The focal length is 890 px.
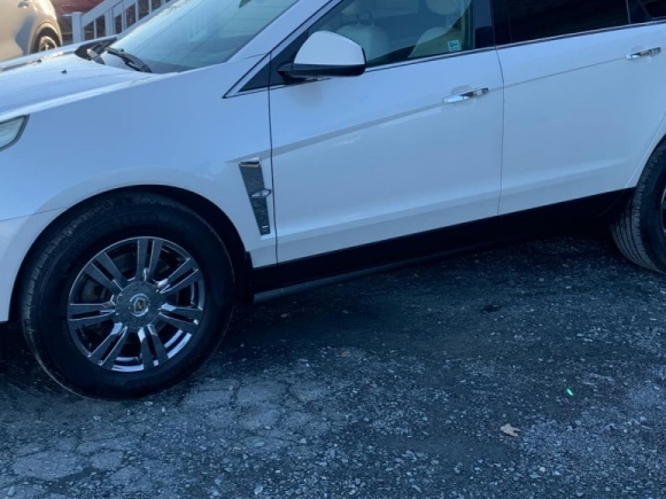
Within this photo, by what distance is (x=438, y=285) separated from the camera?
4860 millimetres

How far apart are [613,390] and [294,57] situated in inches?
74.9

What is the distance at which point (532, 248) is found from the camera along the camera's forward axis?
545 centimetres

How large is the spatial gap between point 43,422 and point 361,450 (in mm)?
1237

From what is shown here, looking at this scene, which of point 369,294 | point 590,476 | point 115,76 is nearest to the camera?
point 590,476

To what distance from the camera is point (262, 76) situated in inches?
141

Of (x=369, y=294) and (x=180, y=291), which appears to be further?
(x=369, y=294)

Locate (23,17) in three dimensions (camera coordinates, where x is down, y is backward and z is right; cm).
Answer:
(-250, -940, -334)

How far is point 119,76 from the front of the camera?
12.2 ft

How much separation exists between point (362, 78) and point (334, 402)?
135cm

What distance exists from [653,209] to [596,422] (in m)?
1.60

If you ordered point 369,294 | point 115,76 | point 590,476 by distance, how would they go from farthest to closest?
point 369,294 → point 115,76 → point 590,476

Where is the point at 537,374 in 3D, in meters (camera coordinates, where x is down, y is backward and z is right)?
(0.53, -3.85, 0.88)

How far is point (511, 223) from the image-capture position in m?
4.27

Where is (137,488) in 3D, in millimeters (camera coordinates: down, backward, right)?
(807, -3056, -664)

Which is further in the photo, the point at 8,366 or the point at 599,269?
the point at 599,269

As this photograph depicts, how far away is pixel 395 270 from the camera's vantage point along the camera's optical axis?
408 cm

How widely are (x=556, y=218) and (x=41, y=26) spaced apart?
23.8 feet

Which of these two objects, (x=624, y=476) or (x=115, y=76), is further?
(x=115, y=76)

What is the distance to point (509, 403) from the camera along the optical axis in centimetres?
361

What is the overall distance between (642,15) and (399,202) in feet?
5.68

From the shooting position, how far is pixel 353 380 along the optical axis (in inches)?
149

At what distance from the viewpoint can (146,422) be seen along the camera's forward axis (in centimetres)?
346
